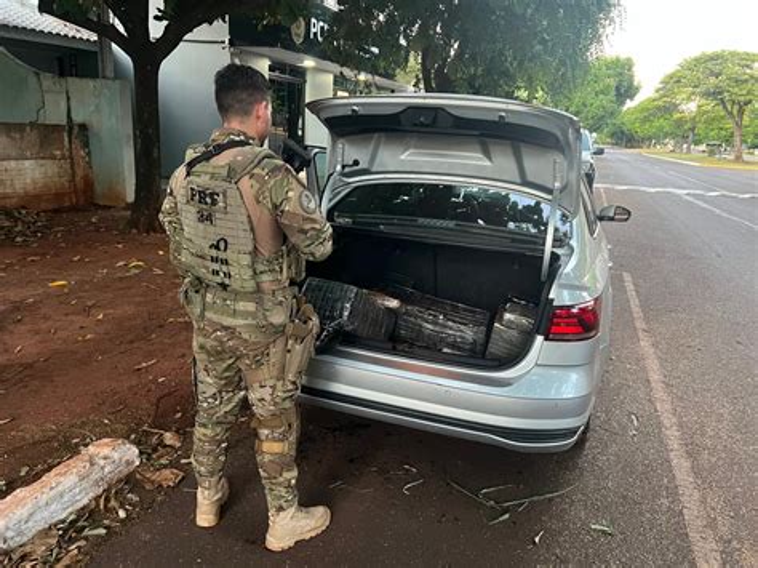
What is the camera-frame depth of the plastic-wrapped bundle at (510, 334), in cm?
297.9
